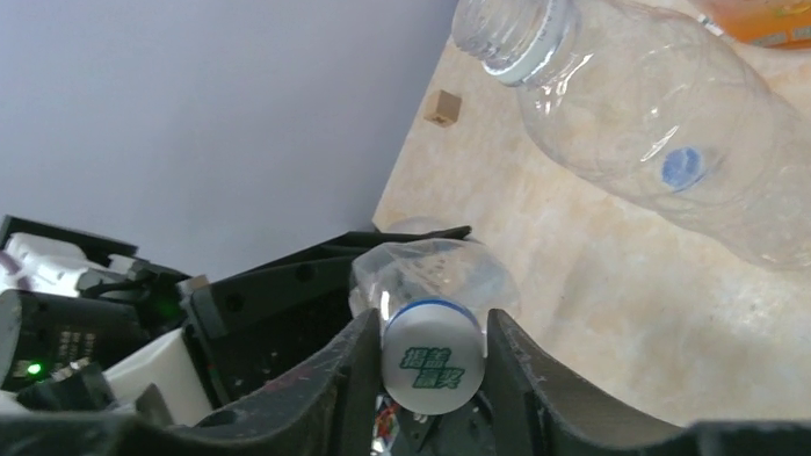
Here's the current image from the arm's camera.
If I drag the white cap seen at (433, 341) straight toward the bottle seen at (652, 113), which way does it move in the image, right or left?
right
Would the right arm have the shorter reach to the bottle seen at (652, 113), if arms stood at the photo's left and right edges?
yes
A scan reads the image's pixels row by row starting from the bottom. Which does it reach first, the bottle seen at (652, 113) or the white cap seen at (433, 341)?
the white cap
